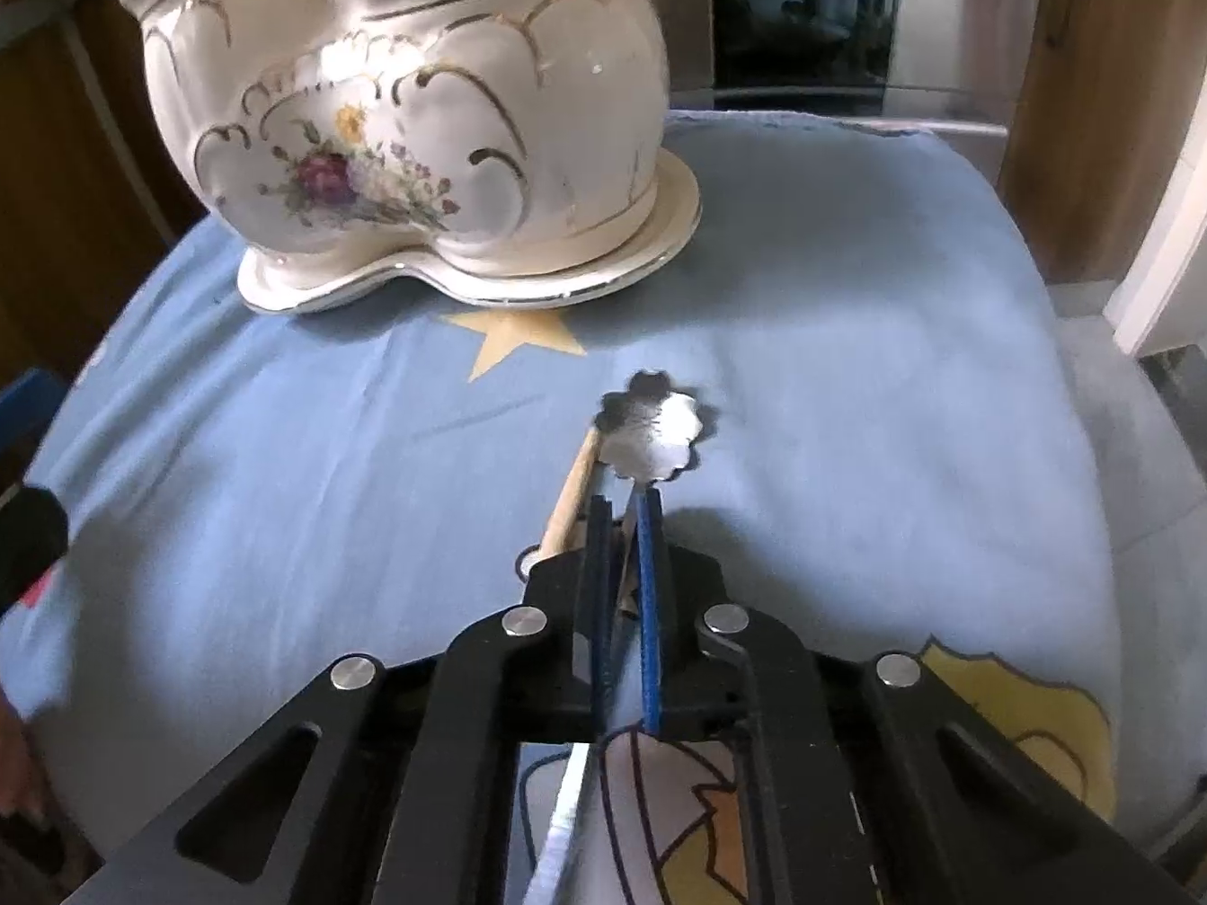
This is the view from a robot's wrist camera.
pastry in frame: false
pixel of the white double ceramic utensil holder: (412, 117)
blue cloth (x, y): (852, 323)
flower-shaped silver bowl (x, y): (659, 436)
